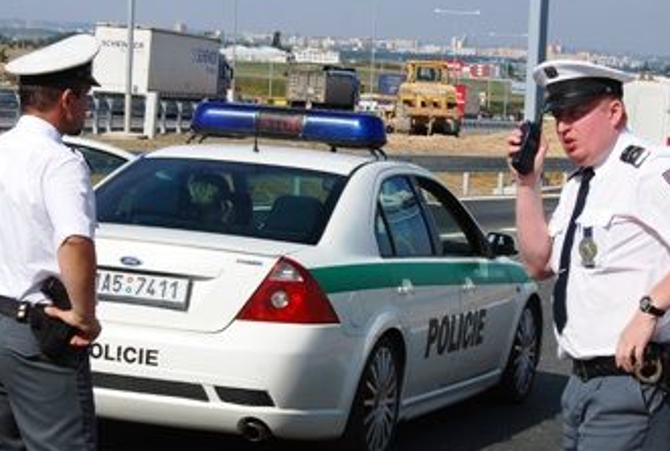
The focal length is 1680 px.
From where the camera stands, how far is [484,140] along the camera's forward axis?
59.2 meters

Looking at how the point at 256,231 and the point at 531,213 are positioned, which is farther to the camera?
the point at 256,231

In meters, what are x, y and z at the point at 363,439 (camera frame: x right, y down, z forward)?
(0.14, 1.03, 8.04)

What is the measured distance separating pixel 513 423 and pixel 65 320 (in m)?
5.19

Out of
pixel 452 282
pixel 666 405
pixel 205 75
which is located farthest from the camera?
pixel 205 75

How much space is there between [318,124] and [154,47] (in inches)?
1879

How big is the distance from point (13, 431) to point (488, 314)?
477 centimetres

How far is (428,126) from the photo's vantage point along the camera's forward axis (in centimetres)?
6237

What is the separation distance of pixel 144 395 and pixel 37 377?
2.61 meters

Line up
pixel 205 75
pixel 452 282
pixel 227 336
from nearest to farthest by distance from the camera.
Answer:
pixel 227 336 < pixel 452 282 < pixel 205 75

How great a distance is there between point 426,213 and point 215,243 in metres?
1.77

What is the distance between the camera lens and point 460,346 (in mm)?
9211

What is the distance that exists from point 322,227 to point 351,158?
844 millimetres

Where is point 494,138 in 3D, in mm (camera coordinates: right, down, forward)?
(5726, -3116, 60227)

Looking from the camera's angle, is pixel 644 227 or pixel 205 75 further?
pixel 205 75

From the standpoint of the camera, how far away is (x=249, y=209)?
829 centimetres

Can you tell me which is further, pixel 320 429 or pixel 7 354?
pixel 320 429

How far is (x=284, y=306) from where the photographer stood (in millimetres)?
7615

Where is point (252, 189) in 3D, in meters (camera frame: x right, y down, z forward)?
(-0.41, -0.18, 8.39)

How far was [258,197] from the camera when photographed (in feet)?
27.5

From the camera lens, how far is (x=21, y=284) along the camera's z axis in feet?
16.5

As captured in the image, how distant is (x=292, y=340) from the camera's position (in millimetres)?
7591

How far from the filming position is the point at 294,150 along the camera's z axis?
911cm
